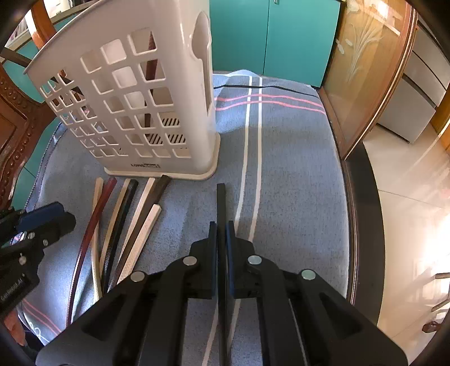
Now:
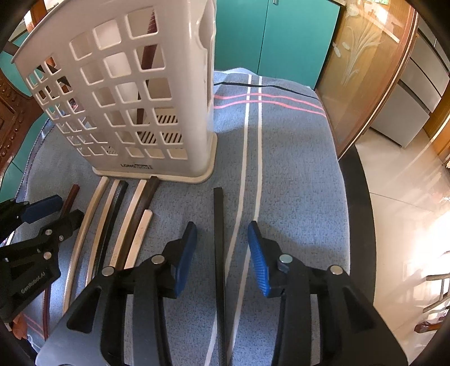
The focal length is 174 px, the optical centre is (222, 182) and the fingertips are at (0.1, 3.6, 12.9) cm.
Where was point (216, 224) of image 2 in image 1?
[219, 217]
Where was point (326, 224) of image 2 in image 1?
[325, 216]
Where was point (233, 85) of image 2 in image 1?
[234, 87]
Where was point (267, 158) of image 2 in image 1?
[266, 154]
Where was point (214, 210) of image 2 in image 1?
[217, 204]
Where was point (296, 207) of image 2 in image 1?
[295, 199]
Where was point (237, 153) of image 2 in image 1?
[239, 151]
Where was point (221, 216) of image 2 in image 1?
[224, 209]
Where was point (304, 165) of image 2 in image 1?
[302, 160]
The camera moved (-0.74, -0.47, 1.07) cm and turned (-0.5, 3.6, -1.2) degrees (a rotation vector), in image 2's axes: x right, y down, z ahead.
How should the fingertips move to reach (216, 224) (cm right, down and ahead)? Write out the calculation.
Match in image 1: (219, 217)
Lens distortion: too large to triangulate
Depth by eye ~ 12.2 cm
Right of the camera = (x - centre x) * depth / focal length = (216 - 222) * 12.2 / 174 = -0.4 cm
Down from the camera = (y - centre y) * depth / focal length = (224 - 182) * 12.2 / 174 = 2.9 cm
Offset = (right, down, depth) - fingertips = (-0.4, 2.9, 12.2) - (0.1, 3.6, 12.9) = (-0.5, -0.7, -0.7) cm
If I closed now, would that point be between the fingertips? yes
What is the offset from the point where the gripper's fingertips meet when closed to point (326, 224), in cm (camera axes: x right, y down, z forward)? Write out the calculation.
Match in image 1: (325, 216)
Lens distortion: too large to triangulate
Depth by eye ~ 11.4 cm
Right of the camera ~ 8.0 cm
Down from the camera ~ 3.2 cm
Offset = (right, down, depth) - fingertips = (8.0, 3.2, 11.4) - (0.1, 3.6, 12.9) = (7.9, -0.4, -1.5) cm
If I closed now, would that point be between the fingertips? no
